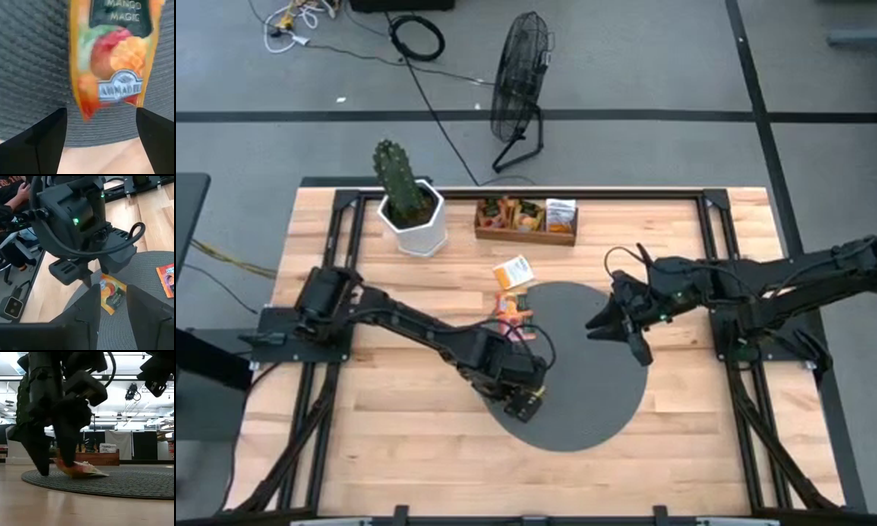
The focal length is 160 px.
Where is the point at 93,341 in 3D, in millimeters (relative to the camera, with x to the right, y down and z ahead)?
(3, 34, 68)

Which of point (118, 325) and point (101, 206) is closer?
point (101, 206)

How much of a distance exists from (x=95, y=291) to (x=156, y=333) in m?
0.039

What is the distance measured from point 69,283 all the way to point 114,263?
79 mm

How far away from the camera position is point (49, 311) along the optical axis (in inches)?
15.10

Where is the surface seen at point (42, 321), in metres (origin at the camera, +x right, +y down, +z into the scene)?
(-0.104, 0.137, 0.375)

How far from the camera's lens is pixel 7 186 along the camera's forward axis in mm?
1300

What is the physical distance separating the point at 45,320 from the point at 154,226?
1.218ft

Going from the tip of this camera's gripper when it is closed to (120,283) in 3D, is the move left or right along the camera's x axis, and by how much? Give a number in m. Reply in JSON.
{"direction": "right", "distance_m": 0.055}

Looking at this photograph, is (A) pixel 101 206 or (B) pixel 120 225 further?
(B) pixel 120 225

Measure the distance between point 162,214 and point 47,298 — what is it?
0.398m

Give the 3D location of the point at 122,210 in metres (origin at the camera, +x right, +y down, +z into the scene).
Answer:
(0.122, -0.180, 0.529)

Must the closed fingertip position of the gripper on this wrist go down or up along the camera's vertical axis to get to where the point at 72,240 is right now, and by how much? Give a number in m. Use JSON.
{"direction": "up", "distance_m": 0.046}

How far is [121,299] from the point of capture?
0.321 m

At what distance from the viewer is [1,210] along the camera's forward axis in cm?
71.3

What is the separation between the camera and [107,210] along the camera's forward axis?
1.865 ft

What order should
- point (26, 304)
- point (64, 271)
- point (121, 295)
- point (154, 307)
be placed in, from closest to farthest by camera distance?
point (154, 307)
point (64, 271)
point (121, 295)
point (26, 304)

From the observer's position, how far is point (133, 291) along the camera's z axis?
0.089 meters

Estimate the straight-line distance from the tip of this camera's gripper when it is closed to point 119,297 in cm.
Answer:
22.9

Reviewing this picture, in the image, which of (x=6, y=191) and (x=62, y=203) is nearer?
(x=62, y=203)

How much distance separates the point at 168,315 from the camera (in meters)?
0.061

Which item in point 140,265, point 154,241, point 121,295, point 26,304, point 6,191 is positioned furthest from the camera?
point 6,191

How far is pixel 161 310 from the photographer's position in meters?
0.065

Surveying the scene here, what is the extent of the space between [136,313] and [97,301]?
23 millimetres

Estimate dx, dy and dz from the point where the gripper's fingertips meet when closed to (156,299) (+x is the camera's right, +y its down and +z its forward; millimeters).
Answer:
(16, 0, -31)

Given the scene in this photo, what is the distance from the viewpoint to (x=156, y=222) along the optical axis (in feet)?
1.405

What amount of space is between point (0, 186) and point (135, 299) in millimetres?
1524
